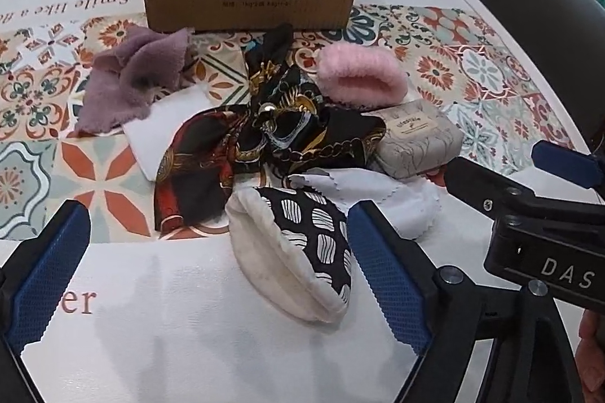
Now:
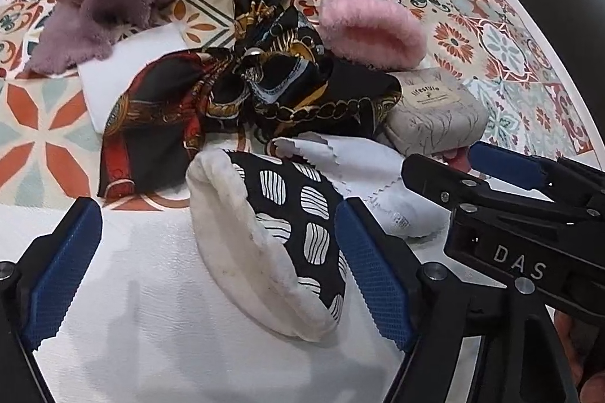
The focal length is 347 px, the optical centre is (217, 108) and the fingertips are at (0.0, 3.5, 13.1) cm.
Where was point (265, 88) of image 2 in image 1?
[279, 137]
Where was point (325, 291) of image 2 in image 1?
[335, 281]
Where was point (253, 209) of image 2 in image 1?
[279, 227]
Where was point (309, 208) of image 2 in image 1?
[319, 224]
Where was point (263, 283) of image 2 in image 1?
[290, 282]
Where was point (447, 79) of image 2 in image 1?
[428, 109]
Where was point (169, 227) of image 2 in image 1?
[213, 249]
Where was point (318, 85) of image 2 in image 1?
[319, 131]
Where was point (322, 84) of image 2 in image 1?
[322, 130]
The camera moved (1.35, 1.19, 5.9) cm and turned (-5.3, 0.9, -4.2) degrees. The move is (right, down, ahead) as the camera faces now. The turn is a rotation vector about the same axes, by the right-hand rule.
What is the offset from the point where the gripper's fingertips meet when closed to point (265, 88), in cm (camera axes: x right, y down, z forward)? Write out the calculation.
Match in image 1: (279, 137)
Lens distortion: small
Without the rotation = (279, 137) rotated by (5.3, -0.9, 4.2) degrees = (272, 109)
Disparity in y = 109 − 88 = 21 px
Pixels from centre = 109 − 108 = 1 px
Depth = (focal length × move down − pixels from centre × move ahead) ÷ disparity = (347 × 1.19 − 1 × 5.9) ÷ 21 = (412.93 − 5.9) ÷ 21 = 407.03 ÷ 21 = 19.4 cm
Right of the camera = (x − centre x) × depth ÷ focal length = (265 − 217) × 19.4 ÷ 347 = 2.7 cm
Down from the camera = (y − centre y) × depth ÷ focal length = (88 − 108) × 19.4 ÷ 347 = -1.1 cm
Offset = (right, down, depth) − fingertips = (2.7, -1.1, 19.4) − (0.0, 3.5, 13.1) = (2.7, -4.6, 6.3) cm
Would closing now pinch that exact spot? no
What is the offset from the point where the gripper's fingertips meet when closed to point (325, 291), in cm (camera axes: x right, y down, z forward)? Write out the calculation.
Match in image 1: (335, 281)
Lens distortion: too large to triangulate
Depth by eye ≈ 12.6 cm
Right of the camera ≈ 4.5 cm
Down from the camera ≈ 7.6 cm
Offset = (right, down, depth) − fingertips = (4.5, 7.6, 12.6) − (0.0, 3.5, 13.1) = (4.5, 4.1, -0.5) cm
Would closing now pinch that exact spot? no
